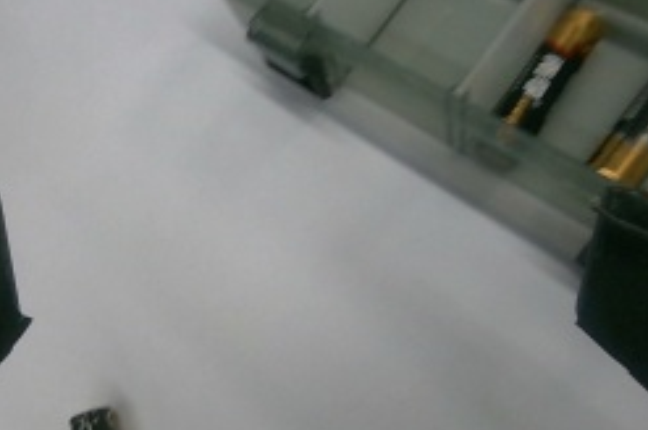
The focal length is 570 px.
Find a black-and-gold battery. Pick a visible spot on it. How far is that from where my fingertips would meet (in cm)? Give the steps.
Where the fingertips would meet: at (298, 253), depth ~ 11.2 cm
Black-and-gold battery: at (523, 108), depth ~ 16.2 cm
Ahead = object depth - fingertip depth = 16.2 - 11.2 = 5.0 cm
Right of the fingertips ~ 6.8 cm
Down from the fingertips ~ -3.8 cm
Distance = sqrt(ahead**2 + right**2 + down**2) = sqrt(5.0**2 + 6.8**2 + (-3.8)**2) = 9.3 cm
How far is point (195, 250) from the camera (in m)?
0.201
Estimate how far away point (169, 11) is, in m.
0.232
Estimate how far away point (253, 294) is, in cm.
19.0
